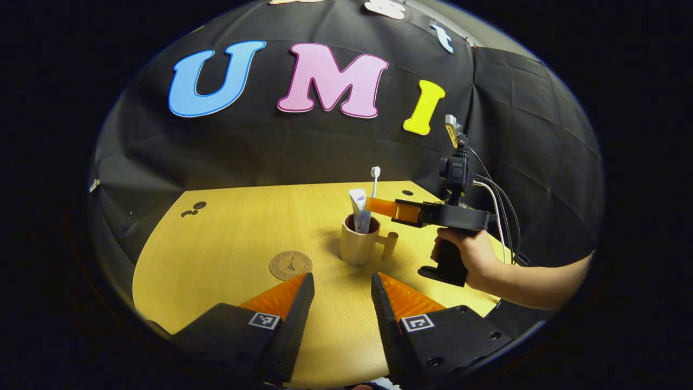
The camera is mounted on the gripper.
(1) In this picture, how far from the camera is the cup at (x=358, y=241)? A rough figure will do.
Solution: roughly 0.32 meters
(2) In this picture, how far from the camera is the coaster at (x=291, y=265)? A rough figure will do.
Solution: roughly 0.33 meters
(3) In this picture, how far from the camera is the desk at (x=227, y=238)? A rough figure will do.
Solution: roughly 0.35 meters
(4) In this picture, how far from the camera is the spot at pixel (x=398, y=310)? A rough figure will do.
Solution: roughly 0.09 meters
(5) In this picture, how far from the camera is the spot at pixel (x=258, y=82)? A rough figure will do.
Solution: roughly 0.36 meters
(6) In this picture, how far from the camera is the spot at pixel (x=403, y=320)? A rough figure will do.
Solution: roughly 0.07 meters
